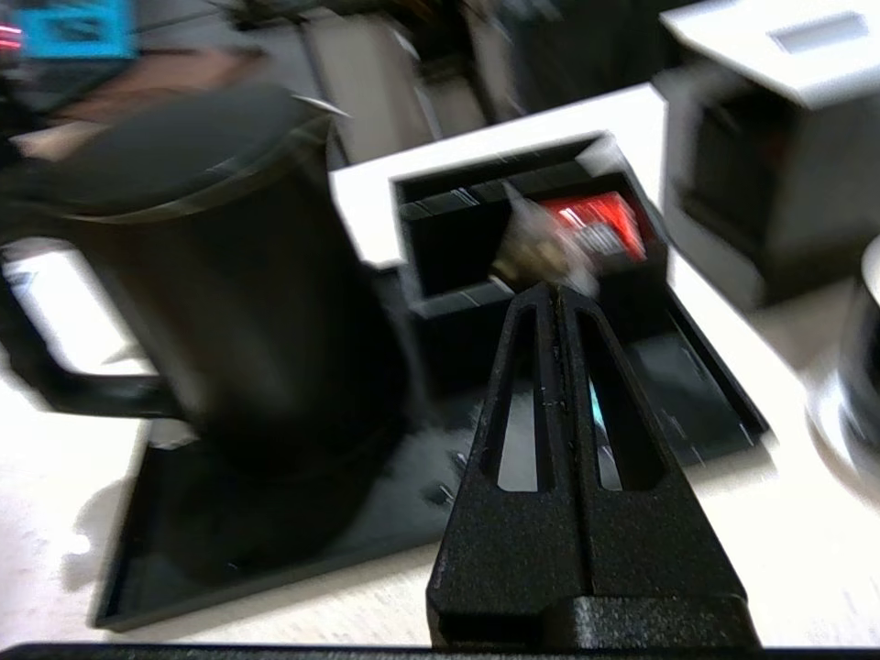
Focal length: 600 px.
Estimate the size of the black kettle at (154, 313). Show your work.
Physical size ~ 17.9 cm
Edge pixels: (9, 358), (356, 253)
Size in pixels = sqrt((356 - 9)**2 + (358 - 253)**2) = 363 px
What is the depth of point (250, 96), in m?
0.29
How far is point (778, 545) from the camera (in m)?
0.29
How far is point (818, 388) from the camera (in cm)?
35.0
